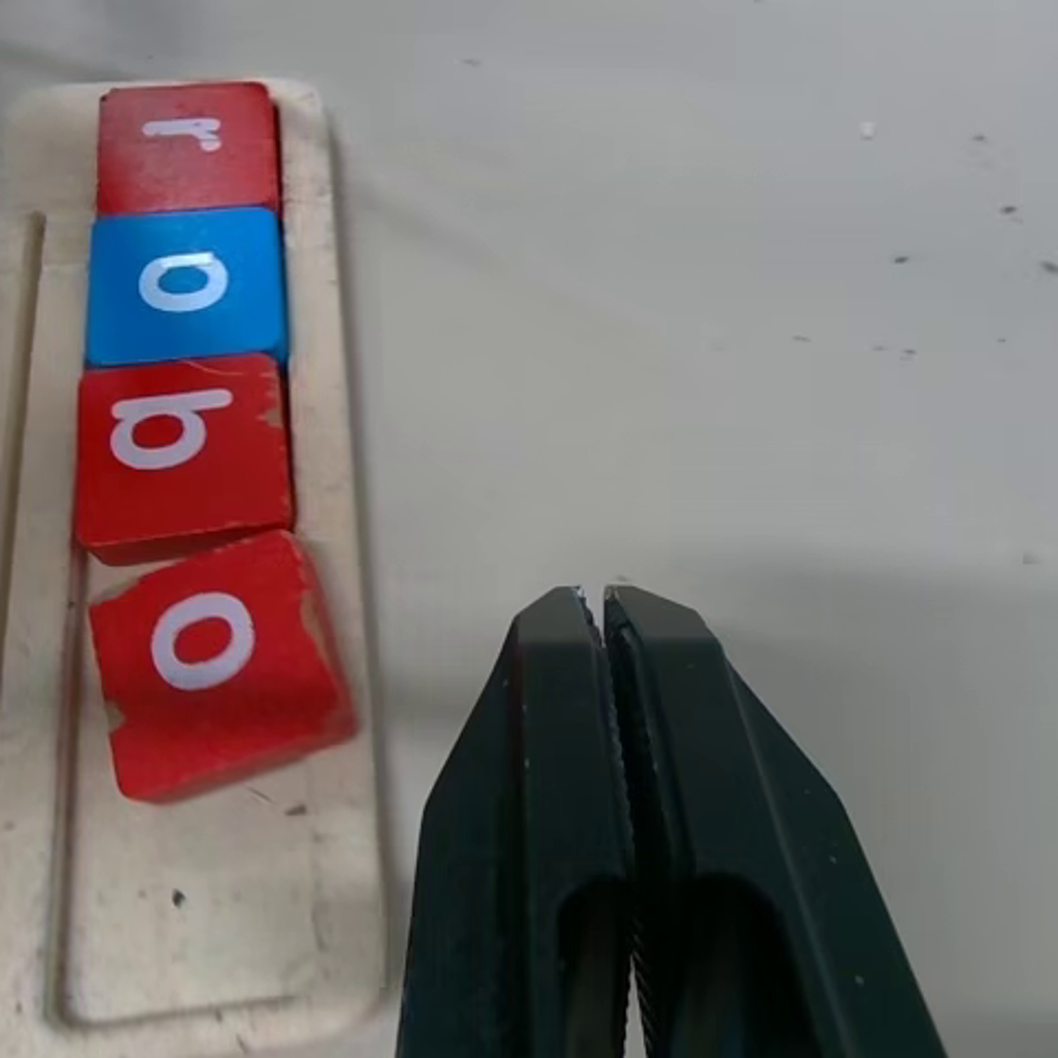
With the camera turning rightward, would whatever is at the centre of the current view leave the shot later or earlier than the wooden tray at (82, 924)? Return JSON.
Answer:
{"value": "later"}
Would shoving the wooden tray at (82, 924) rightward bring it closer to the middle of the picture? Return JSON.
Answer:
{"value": "yes"}
